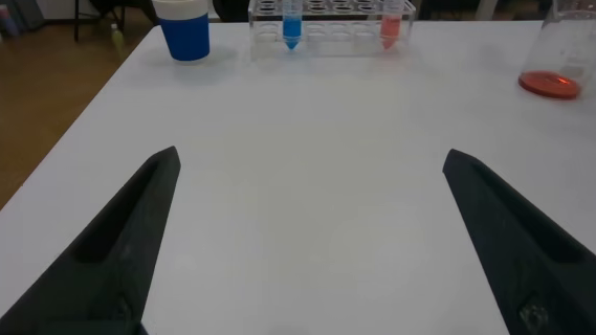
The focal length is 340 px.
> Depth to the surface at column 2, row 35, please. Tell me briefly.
It's about 8.1 ft away.
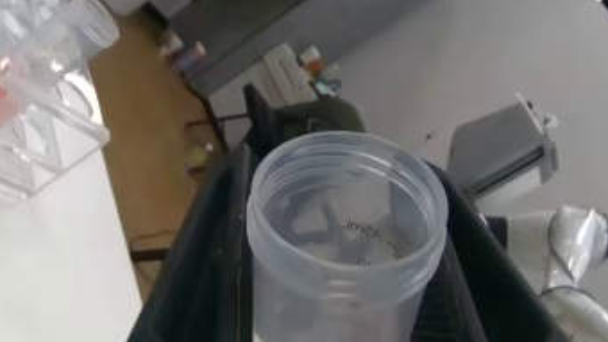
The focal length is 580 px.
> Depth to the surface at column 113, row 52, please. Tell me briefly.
It's about 8.7 ft away.
